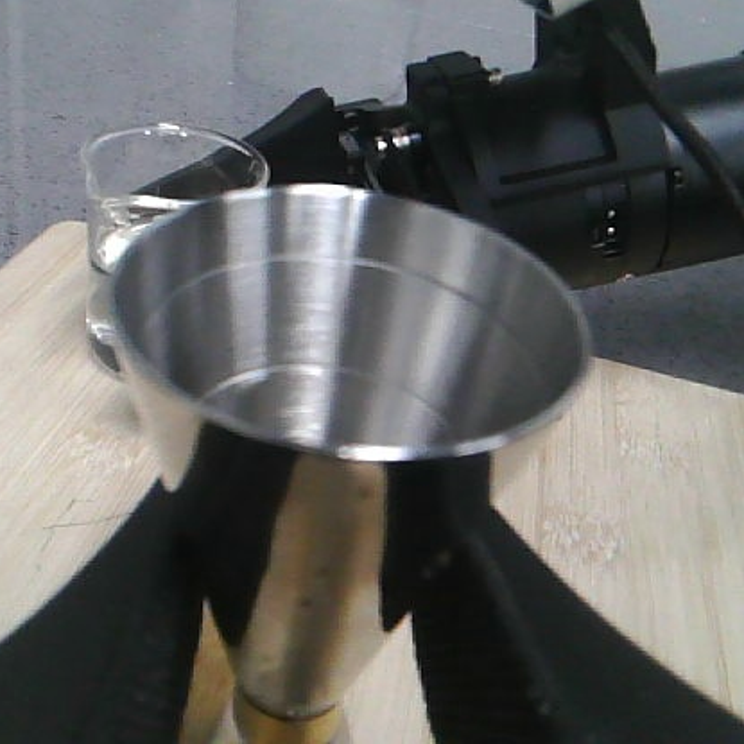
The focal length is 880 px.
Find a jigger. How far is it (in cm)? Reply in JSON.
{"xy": [341, 354], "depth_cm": 11.5}
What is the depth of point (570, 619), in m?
0.080
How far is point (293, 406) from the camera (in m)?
0.116
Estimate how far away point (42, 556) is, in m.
0.189
